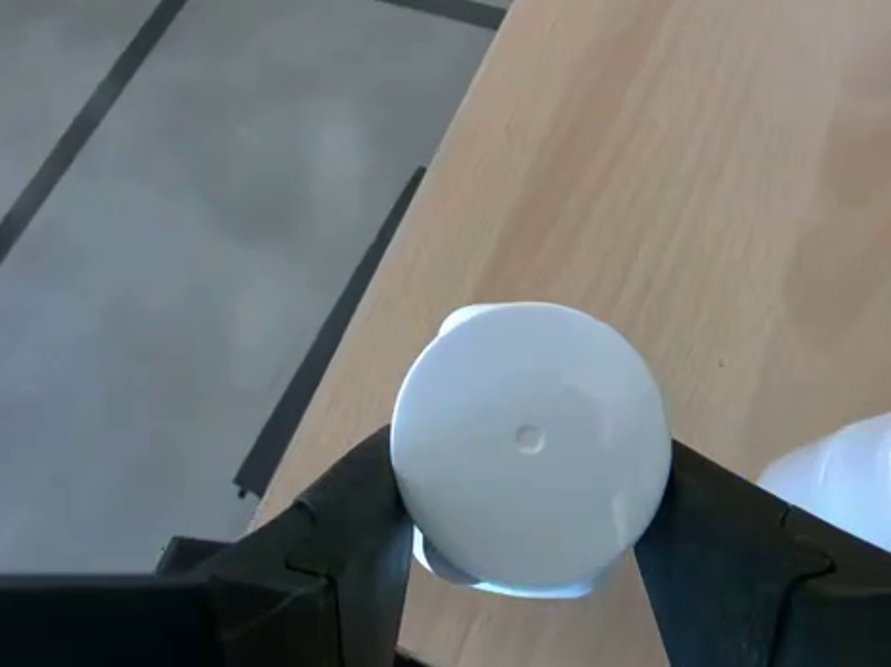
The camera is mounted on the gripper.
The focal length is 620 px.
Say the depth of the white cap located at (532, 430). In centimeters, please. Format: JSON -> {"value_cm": 8.2}
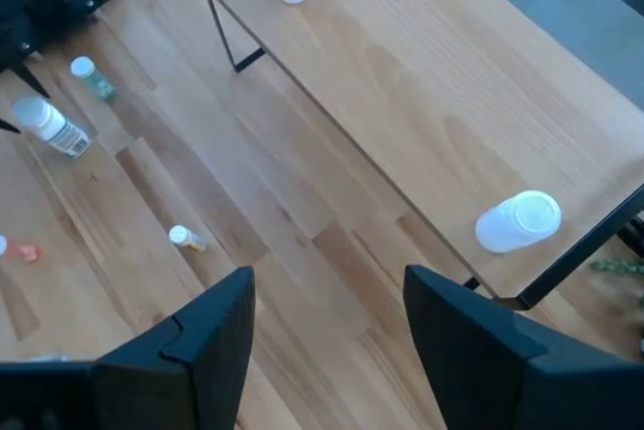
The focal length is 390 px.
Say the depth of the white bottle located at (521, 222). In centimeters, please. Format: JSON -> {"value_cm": 24.1}
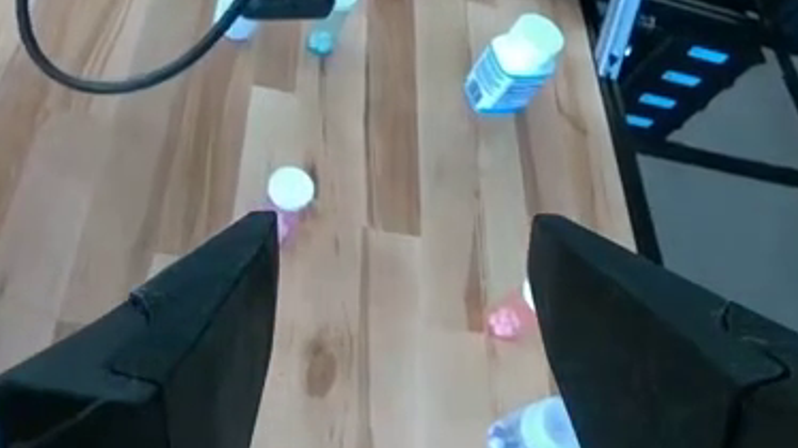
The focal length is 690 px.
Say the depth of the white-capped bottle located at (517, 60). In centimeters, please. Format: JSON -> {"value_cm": 52.2}
